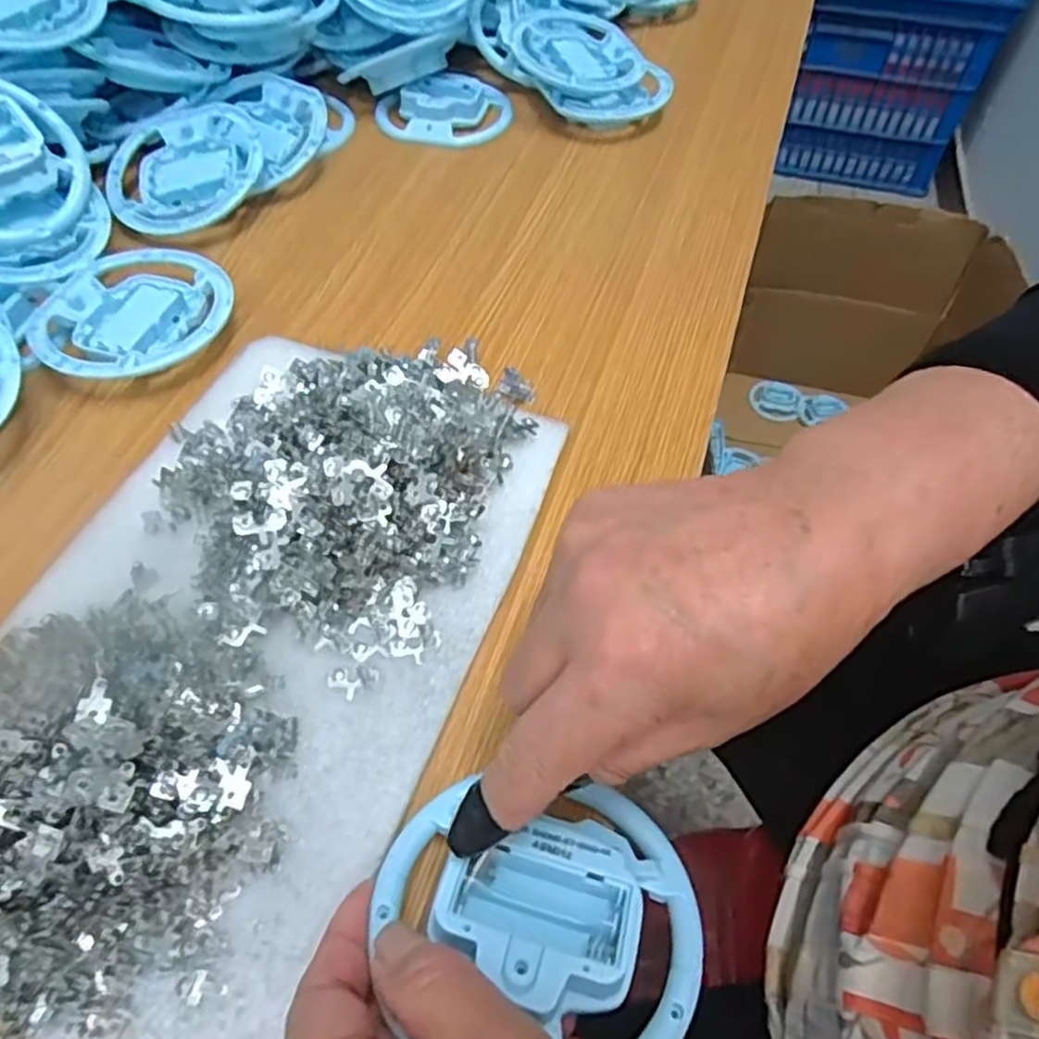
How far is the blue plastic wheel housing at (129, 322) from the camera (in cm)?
40.5
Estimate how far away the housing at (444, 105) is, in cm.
55.2
